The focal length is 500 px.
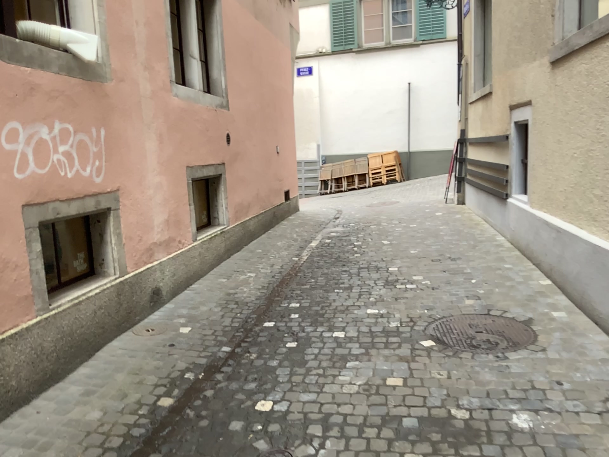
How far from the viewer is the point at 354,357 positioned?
331 cm

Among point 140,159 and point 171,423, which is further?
point 140,159

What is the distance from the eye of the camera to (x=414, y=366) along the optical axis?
122 inches

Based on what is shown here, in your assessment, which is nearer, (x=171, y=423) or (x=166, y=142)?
(x=171, y=423)

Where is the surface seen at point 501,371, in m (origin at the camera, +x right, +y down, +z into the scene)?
(1.19, 0.84, 2.96)

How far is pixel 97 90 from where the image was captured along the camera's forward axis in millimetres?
3643

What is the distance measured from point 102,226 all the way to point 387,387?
7.93ft

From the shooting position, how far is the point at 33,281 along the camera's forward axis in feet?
9.66

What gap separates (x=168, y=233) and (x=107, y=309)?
1261 millimetres

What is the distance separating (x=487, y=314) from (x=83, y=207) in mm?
3055

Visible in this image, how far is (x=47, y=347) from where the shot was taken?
3.04 metres

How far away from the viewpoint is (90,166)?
3.52m

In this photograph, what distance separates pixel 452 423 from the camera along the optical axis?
2.48 m

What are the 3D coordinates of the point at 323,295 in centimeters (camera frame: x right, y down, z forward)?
(22, 61, 464)

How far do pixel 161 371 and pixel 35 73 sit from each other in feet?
6.54

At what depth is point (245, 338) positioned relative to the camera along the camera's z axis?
12.4ft

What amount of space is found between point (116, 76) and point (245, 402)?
8.82ft

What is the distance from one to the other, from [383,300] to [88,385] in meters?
2.43

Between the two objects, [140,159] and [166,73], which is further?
[166,73]

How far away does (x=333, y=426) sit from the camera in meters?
2.55

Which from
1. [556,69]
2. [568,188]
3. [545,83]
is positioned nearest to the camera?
[568,188]

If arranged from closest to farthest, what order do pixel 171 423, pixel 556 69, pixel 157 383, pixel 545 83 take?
1. pixel 171 423
2. pixel 157 383
3. pixel 556 69
4. pixel 545 83

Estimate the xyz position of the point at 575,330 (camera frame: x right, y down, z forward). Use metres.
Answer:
(1.87, 0.69, 3.41)
